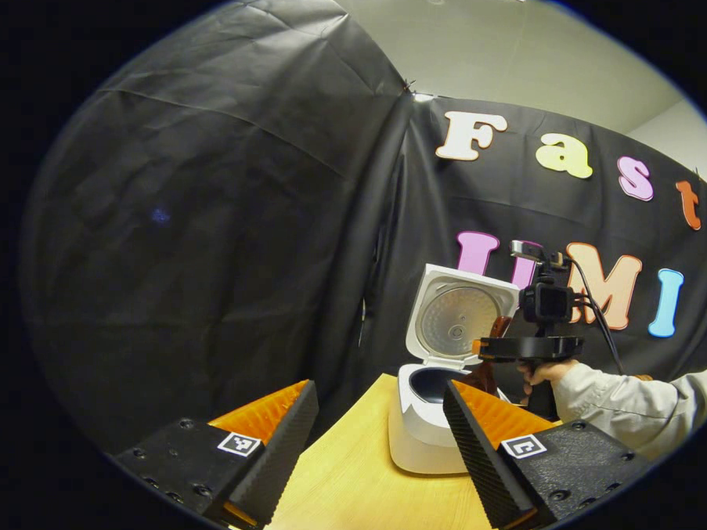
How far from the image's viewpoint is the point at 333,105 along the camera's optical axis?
0.486 metres

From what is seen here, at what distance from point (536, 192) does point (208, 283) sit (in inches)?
38.28

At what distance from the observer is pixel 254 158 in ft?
1.185

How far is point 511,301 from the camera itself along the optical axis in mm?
465

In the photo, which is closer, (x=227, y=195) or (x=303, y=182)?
(x=227, y=195)

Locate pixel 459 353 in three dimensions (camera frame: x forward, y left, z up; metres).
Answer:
(0.526, -0.251, -0.241)

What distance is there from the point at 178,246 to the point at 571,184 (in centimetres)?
109.0

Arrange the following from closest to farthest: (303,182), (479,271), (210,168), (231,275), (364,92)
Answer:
(210,168) < (231,275) < (303,182) < (364,92) < (479,271)

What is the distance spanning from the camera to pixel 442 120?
91.7cm

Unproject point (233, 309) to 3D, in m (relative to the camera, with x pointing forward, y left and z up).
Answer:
(0.404, 0.215, -0.086)

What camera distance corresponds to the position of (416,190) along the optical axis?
886 millimetres

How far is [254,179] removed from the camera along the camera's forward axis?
37.7cm

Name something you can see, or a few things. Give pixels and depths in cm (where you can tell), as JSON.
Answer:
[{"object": "wooden worktop", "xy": [353, 491]}, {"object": "cooker", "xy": [423, 436], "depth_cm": 28.7}]

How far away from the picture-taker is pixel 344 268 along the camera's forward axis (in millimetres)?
760

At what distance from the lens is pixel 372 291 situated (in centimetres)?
89.2

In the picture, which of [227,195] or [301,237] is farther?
[301,237]

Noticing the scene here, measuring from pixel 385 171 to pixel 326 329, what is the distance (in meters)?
0.638

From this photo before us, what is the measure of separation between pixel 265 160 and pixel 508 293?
563 mm
